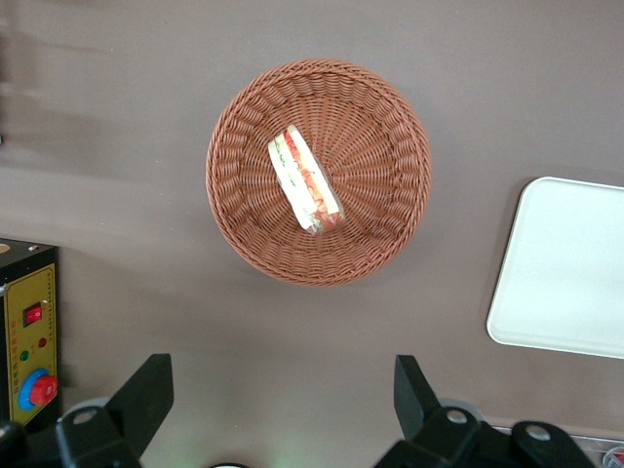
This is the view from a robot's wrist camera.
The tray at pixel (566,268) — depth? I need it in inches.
22.6

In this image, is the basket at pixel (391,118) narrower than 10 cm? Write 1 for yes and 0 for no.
0

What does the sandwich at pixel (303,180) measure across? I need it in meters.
0.053

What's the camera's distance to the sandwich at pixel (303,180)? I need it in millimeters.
452

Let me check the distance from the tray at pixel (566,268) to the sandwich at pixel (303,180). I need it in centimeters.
43.2

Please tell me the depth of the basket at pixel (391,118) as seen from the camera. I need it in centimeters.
49.0

